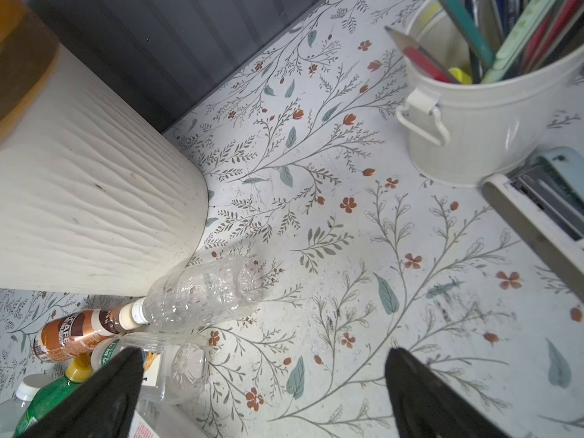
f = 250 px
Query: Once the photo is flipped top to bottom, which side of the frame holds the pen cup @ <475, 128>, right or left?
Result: right
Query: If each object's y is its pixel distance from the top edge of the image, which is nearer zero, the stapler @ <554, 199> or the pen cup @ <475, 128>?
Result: the pen cup
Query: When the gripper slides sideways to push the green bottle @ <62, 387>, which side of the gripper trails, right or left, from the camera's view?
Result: right
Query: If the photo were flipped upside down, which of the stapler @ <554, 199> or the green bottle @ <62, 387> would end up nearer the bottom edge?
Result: the stapler
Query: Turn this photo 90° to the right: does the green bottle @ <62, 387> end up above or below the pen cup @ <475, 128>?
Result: above
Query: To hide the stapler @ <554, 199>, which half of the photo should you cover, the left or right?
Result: right
